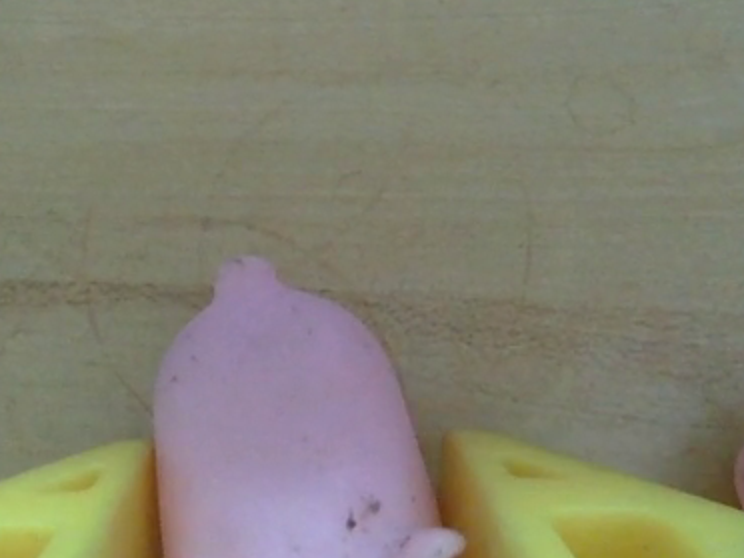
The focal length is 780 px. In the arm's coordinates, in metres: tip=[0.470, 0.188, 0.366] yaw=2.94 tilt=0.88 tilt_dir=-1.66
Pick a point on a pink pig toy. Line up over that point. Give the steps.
Pink pig toy: at (287, 463)
Where the gripper would land: (301, 470)
Gap right in the picture ≈ 0.001 m
Gap up in the picture ≈ -0.001 m
Picture right, in the arm's axes = (cos(yaw), sin(yaw)) = (cos(2.94), sin(2.94)) = (-0.980, 0.200)
Picture up, in the arm's axes = (-sin(yaw), cos(yaw)) = (-0.200, -0.980)
Move = gap right × picture right + gap up × picture up = 0.001 × (-0.980, 0.200) + (-0.001) × (-0.200, -0.980) = (-0.001, 0.001) m
Goal = tip + move = (0.470, 0.188) + (-0.001, 0.001) = (0.469, 0.189) m
Distance to move = √((-0.001)² + 0.001²) = 0.001 m
Lined up already (within 0.02 m)? 0.001 < 0.02, so yes
